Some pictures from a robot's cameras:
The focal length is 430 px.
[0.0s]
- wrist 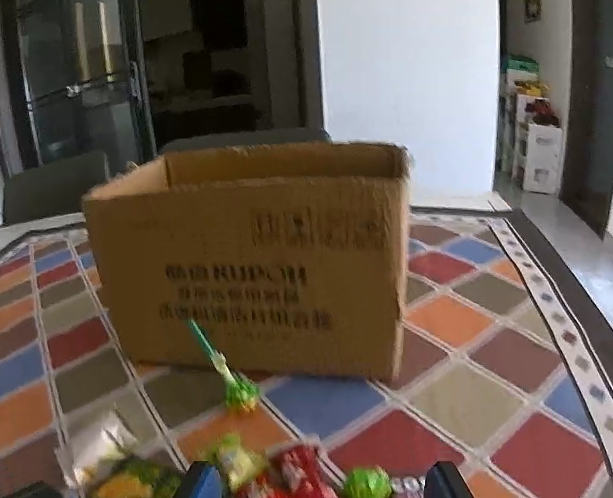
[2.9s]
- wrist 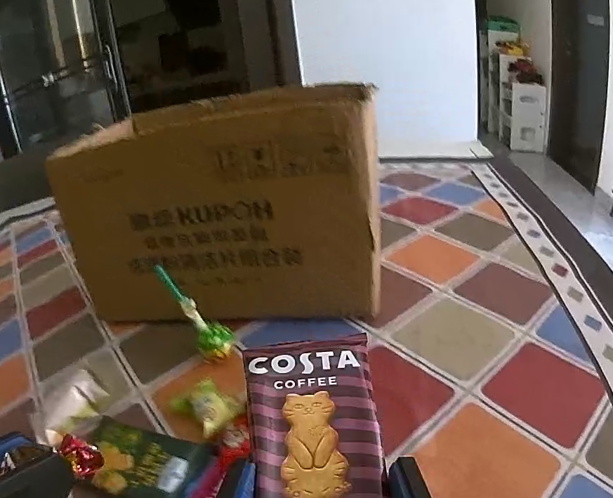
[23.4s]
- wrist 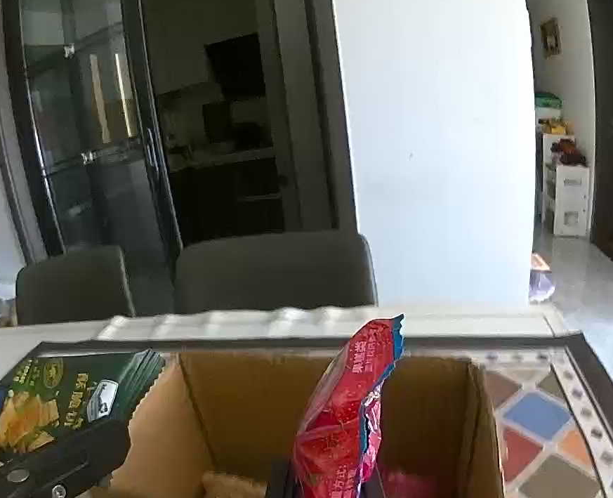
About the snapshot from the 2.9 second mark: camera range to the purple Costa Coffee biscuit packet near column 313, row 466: 0.4 feet
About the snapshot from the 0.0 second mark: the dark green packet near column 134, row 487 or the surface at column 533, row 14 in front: the dark green packet near column 134, row 487
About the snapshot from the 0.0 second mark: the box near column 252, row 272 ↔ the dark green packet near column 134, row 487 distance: 0.5 feet
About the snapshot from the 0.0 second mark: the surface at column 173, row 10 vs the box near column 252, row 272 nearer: the box near column 252, row 272
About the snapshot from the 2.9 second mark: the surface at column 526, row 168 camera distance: 9.6 feet
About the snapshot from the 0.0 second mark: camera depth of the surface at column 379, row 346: 1.0 feet
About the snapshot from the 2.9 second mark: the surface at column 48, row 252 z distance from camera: 1.8 feet
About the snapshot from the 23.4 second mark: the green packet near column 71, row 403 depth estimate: 0.5 feet
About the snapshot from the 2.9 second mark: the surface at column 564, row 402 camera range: 0.7 feet
